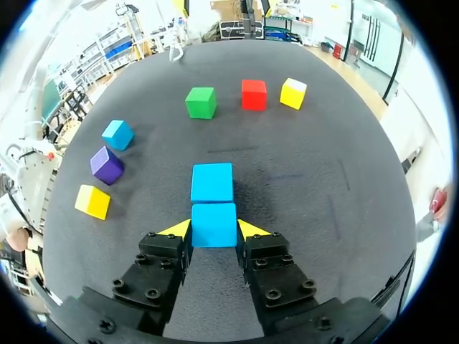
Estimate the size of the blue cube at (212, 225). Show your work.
Real size ~ 2.8 cm
Edges: (192, 226), (237, 225)
Size in the image = sqrt((237 - 192)**2 + (226 - 225)**2) = 45 px
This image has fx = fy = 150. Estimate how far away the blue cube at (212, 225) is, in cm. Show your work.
Distance from the camera = focal length * real size / size in the image = 150 * 2.8 / 45 = 9.3 cm
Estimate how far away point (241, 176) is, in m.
0.142
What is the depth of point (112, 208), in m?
0.136
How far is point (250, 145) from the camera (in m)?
0.158
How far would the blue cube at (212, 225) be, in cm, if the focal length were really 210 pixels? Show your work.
Distance from the camera = focal length * real size / size in the image = 210 * 2.8 / 45 = 13.1 cm
